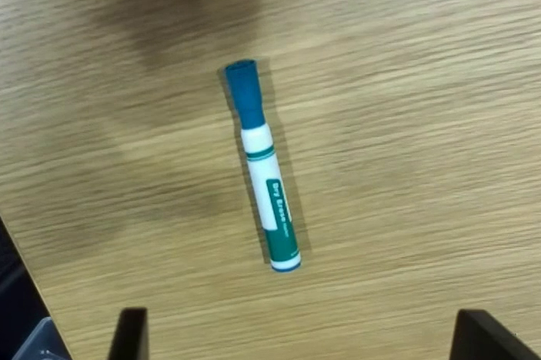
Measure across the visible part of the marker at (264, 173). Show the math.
Physical span ≈ 13.6 cm
Edge pixels: (239, 61), (287, 270)
Span in the image = √((287 − 239)² + (270 − 61)²) = 214 px
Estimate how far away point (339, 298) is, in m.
0.403
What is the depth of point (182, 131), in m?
0.341
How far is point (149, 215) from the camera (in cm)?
37.2
